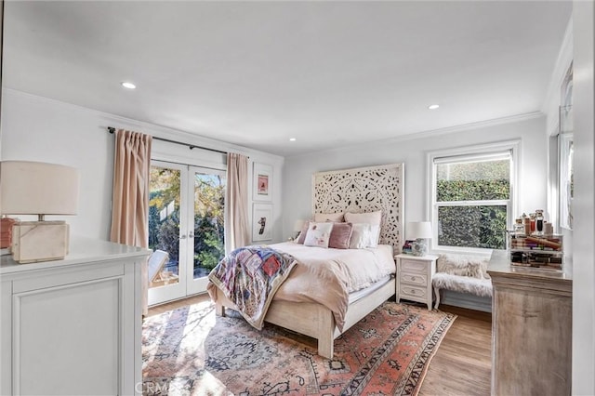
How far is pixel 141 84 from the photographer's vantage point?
244 cm

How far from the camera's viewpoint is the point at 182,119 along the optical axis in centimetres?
338

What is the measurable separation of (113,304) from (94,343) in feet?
0.51

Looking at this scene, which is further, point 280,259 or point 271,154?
point 271,154

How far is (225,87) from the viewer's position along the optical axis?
2.51 metres

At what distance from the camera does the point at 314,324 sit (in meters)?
2.50

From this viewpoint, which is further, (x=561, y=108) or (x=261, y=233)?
(x=261, y=233)

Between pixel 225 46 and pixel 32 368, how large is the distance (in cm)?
192

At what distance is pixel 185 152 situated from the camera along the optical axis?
4.05 metres

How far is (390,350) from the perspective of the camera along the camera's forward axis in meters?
2.47

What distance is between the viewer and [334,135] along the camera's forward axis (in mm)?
4082

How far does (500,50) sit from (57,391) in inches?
120

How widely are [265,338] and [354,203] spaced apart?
2.62 meters

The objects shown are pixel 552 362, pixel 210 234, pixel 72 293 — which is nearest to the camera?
pixel 72 293

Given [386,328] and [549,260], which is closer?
[549,260]

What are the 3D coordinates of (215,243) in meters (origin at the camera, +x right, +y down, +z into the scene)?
(-1.33, 0.73, 4.45)

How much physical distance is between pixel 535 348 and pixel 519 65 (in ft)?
6.58

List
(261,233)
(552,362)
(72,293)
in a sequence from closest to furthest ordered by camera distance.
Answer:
(72,293)
(552,362)
(261,233)

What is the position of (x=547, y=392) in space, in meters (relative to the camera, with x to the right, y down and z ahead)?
(1.17, 0.91, 1.29)

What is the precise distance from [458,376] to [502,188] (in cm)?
245

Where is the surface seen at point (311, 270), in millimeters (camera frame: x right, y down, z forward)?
(136, 689, 2607)

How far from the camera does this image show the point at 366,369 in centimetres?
219

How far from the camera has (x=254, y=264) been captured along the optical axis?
2.91 m
